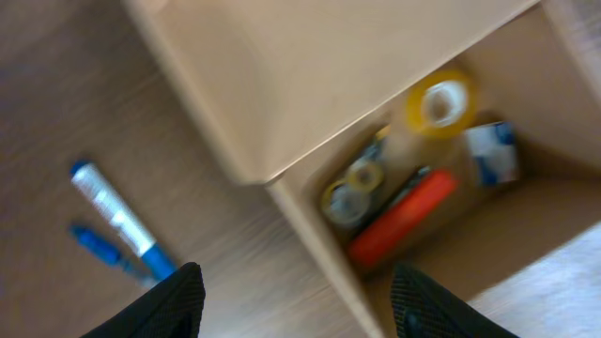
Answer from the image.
Operator: Estimate the left/right move needed to align the gripper with the marker at (88, 179).
(A) 19 cm to the right (B) 19 cm to the left
Robot: (B)
Operator: fingertips to the marker at (88, 179), forward component along the approach axis only?
(A) 17 cm (B) 37 cm (C) 8 cm
Robot: (A)
Operator: how far till the fingertips are even with the blue pen at (92, 242)
(A) 8 cm (B) 15 cm (C) 27 cm (D) 5 cm
Robot: (B)
Operator: Is the tape roll at (441, 98) positioned less than 10 cm from the arm's fingertips?
(A) Yes (B) No
Robot: (B)
Operator: The gripper must shift which way to line up with the blue pen at (92, 242), left or right?
(A) right (B) left
Robot: (B)
